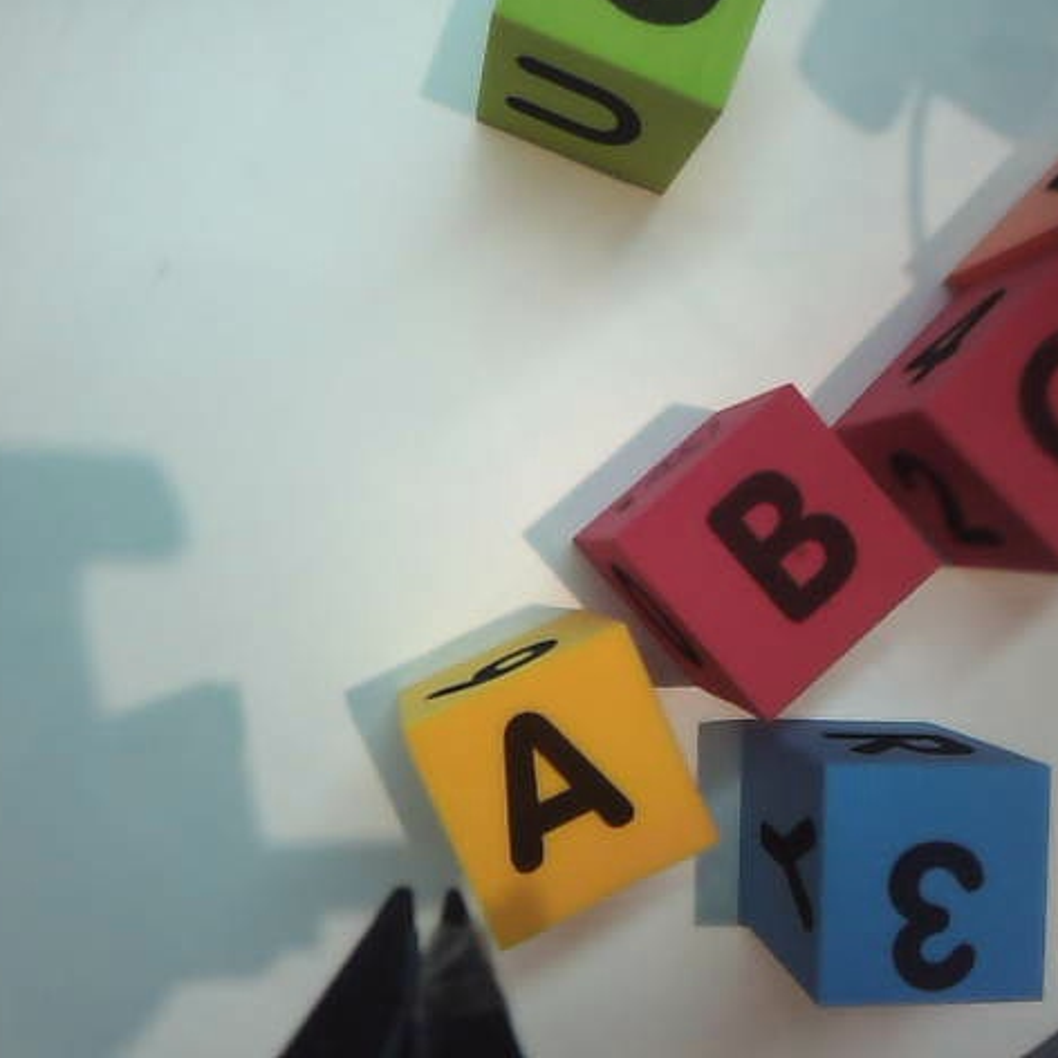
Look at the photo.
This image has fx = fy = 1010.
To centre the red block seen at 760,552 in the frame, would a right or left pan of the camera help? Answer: right
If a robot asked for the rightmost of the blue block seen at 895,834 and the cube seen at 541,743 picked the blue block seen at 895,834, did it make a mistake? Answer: no
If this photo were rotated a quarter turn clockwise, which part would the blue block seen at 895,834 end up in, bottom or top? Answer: bottom
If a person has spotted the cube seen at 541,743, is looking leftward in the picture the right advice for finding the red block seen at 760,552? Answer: no
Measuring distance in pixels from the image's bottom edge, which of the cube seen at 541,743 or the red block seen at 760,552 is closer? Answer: the cube
